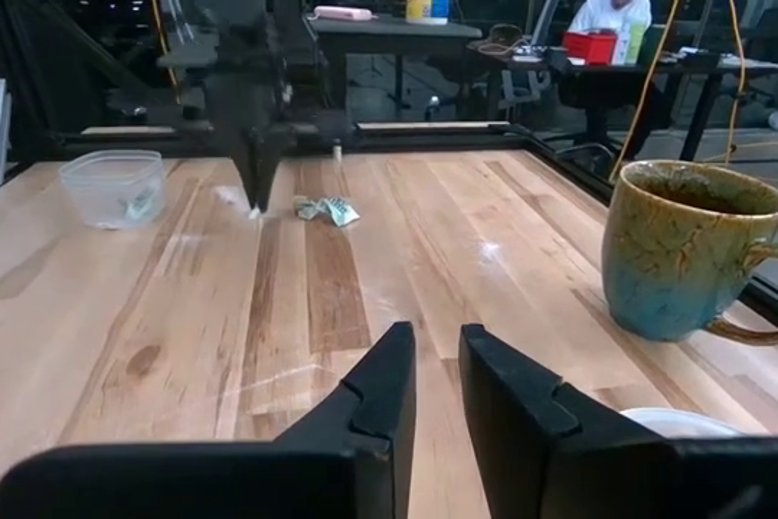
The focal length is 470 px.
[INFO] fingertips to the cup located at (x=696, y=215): 0.24 meters
